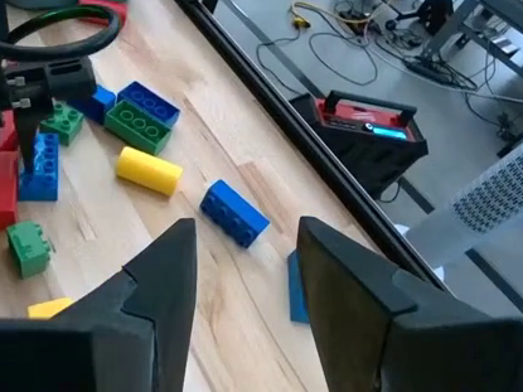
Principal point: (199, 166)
Please report the offset of the yellow cylinder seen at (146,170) from the fingertips as a signed x, y, z triple in inches along the camera axes x right, y down, z forward. [-2.6, -0.6, 11.1]
